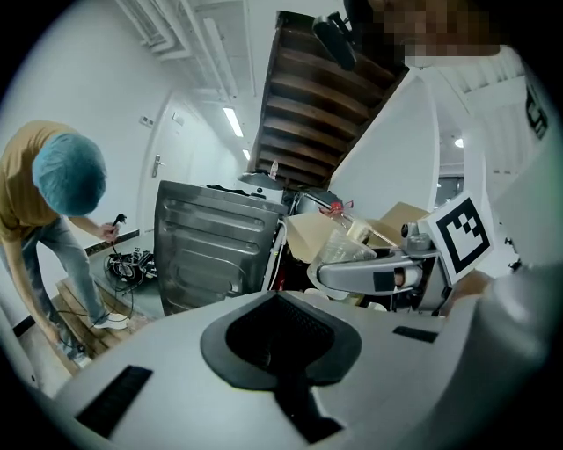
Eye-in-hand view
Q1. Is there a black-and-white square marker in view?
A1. Yes, there is one on a white panel at the right.

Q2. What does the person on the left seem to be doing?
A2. Bending down and handling a cable.

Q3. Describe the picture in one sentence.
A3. A fisheye view over a pale surface shows a cluttered indoor space with a large grey metal panel, cardboard boxes, a black-and-white square marker, and a person bending over at the left.

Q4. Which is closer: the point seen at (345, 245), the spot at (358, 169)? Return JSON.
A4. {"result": "point seen at (345, 245)"}

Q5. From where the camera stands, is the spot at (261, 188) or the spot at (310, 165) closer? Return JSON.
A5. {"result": "spot at (261, 188)"}

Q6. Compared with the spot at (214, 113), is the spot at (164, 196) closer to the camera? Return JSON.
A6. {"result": true}

